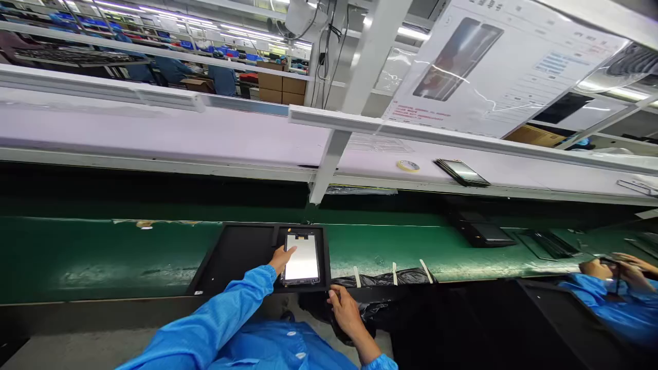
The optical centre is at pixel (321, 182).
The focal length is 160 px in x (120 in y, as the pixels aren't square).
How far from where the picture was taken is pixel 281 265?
497 millimetres

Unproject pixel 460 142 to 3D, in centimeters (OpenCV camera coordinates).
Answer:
(29.2, -11.0, 33.5)

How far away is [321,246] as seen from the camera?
665mm

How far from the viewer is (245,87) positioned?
5694 mm

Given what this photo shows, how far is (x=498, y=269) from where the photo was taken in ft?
2.899

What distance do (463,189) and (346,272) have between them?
0.665m

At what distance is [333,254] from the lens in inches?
29.70

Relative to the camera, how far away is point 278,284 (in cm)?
49.4

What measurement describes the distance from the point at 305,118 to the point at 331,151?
0.131 metres

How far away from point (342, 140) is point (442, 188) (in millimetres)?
495

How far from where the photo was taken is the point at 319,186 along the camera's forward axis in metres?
0.514

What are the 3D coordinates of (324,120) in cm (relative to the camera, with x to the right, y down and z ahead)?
(0.4, -14.2, 27.9)

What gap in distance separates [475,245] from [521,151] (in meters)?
0.947

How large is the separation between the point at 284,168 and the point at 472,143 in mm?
453

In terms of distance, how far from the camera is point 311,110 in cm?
27.1

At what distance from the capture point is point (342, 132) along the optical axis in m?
0.345

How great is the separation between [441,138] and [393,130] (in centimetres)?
11.3

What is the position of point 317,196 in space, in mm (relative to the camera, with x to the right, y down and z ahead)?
(-13, 66, 553)
